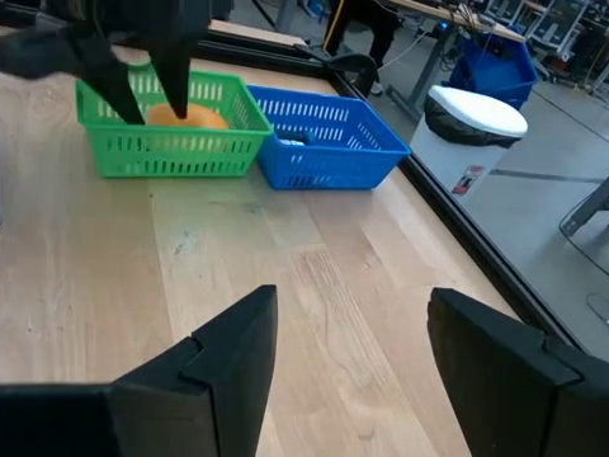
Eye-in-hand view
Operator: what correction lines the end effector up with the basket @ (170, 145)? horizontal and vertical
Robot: 12.8 centimeters left and 0.3 centimeters up should do it.
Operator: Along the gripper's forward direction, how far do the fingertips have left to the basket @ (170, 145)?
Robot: About 24.5 centimeters, forward only.
